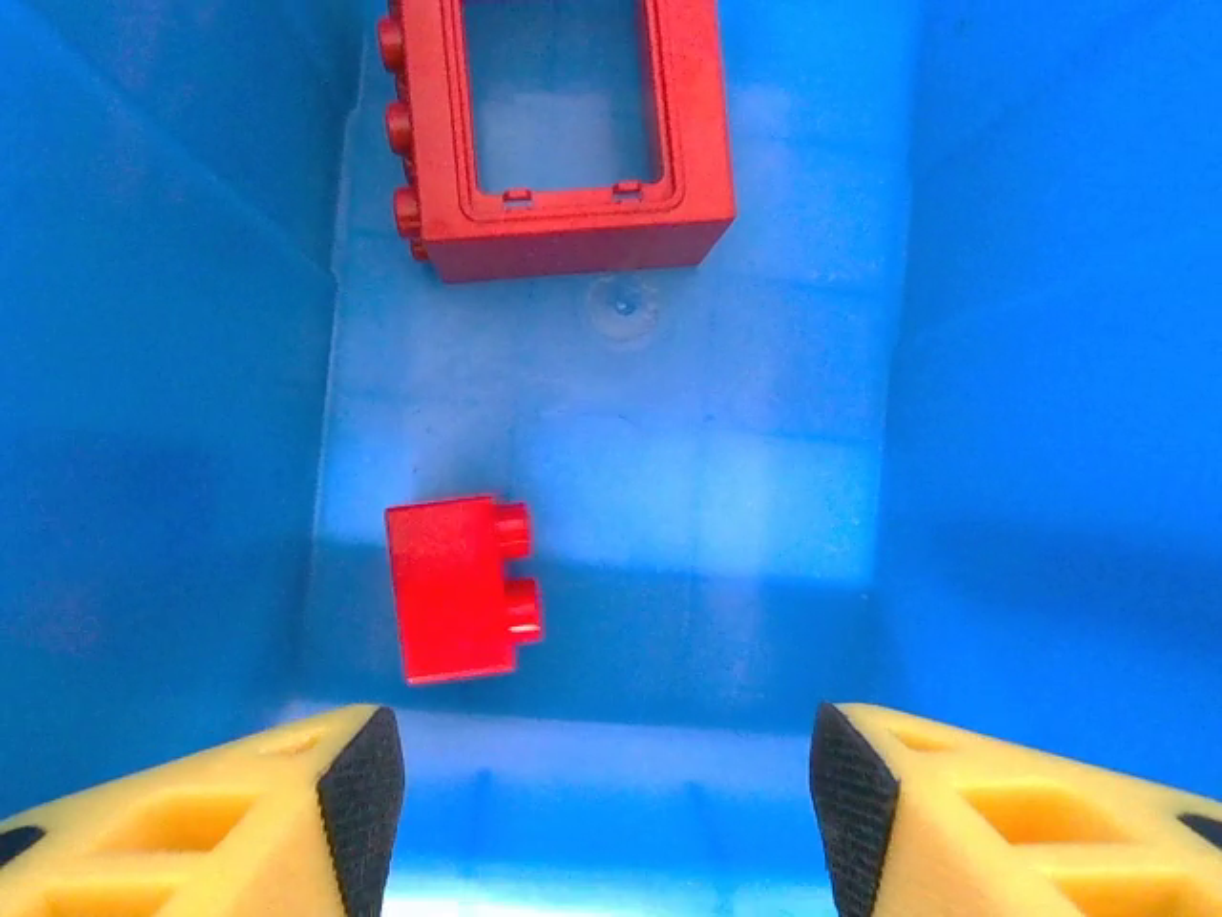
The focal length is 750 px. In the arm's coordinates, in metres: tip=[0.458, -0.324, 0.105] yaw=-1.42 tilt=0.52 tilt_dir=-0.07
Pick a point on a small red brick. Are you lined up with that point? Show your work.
Small red brick: at (455, 591)
Spot straight below the gripper: (562, 639)
Offset right in the picture ≈ -0.021 m
Offset up in the picture ≈ 0.015 m
Picture right, in the arm's axes = (cos(yaw), sin(yaw)) = (cos(-1.42), sin(-1.42)) = (0.150, -0.989)
Picture up, in the arm's axes = (-sin(yaw), cos(yaw)) = (0.989, 0.150)
Move = offset right · picture right + offset up · picture up = -0.021 · (0.150, -0.989) + 0.015 · (0.989, 0.150) = (0.012, 0.023) m
Goal = tip + move = (0.458, -0.324) + (0.012, 0.023) = (0.470, -0.301) m
Length of the move = √(0.012² + 0.023²) = 0.026 m
Lined up (within 0.02 m)? 0.026 ≥ 0.02, so no
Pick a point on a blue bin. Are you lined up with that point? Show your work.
Blue bin: at (1032, 383)
Spot straight below the gripper: (562, 639)
Offset right in the picture ≈ 0.074 m
Offset up in the picture ≈ 0.049 m
Picture right, in the arm's axes = (cos(yaw), sin(yaw)) = (cos(-1.42), sin(-1.42)) = (0.150, -0.989)
Picture up, in the arm's axes = (-sin(yaw), cos(yaw)) = (0.989, 0.150)
Move = offset right · picture right + offset up · picture up = 0.074 · (0.150, -0.989) + 0.049 · (0.989, 0.150) = (0.060, -0.066) m
Goal = tip + move = (0.458, -0.324) + (0.060, -0.066) = (0.518, -0.390) m
Length of the move = √(0.060² + (-0.066)²) = 0.089 m
Lined up (within 0.02 m)? 0.089 ≥ 0.02, so no
